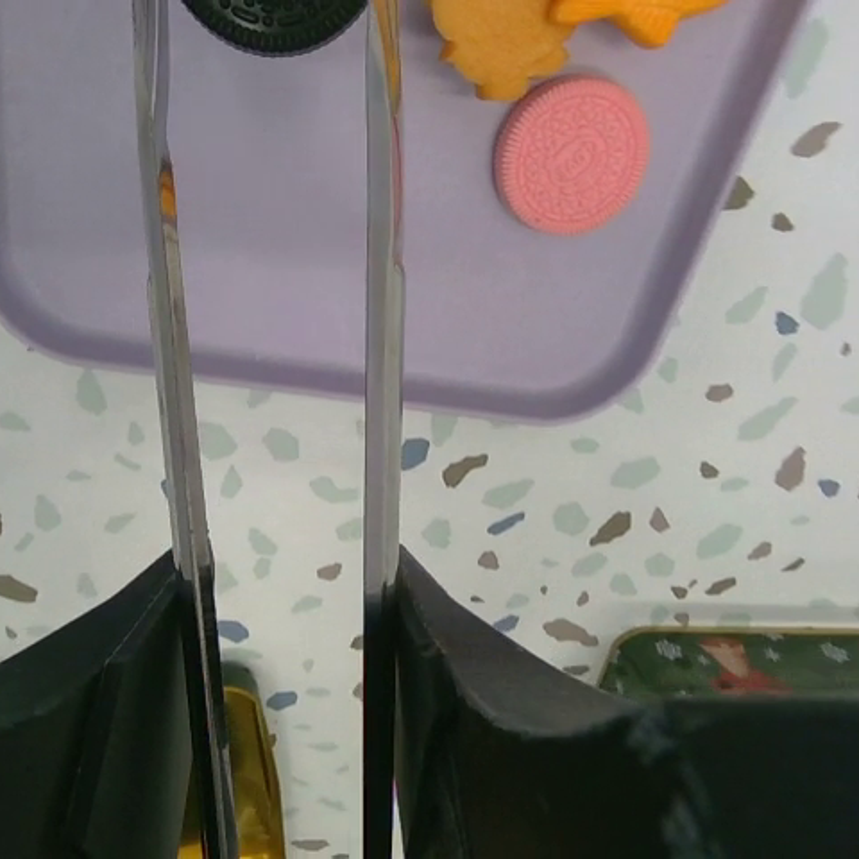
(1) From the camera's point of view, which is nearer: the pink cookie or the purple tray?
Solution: the pink cookie
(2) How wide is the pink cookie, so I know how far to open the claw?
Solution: 4.6 centimetres
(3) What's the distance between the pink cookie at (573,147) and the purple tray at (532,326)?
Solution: 5.8 centimetres
